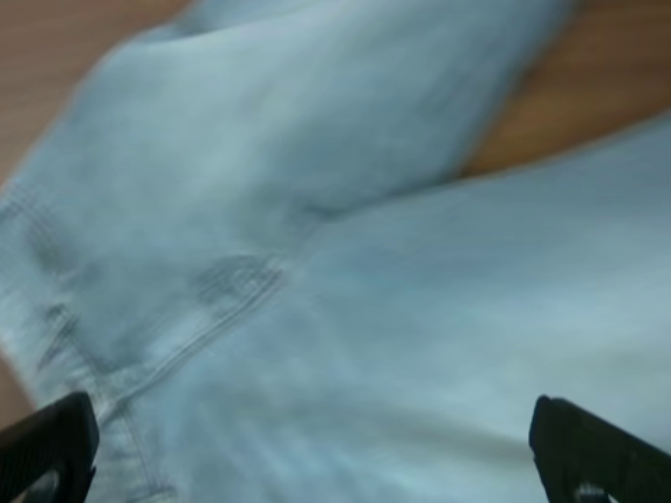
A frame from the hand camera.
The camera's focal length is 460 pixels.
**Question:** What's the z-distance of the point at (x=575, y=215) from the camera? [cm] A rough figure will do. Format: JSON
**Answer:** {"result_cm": 26}

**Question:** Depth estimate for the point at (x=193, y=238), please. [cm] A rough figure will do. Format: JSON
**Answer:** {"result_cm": 31}

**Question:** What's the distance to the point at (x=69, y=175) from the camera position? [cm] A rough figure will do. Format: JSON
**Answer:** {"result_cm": 34}

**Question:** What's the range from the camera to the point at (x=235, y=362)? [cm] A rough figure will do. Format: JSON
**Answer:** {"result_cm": 29}

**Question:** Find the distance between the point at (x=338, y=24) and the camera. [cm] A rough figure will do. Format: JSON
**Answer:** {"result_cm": 31}

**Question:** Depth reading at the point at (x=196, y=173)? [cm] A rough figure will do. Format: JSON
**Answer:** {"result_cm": 32}

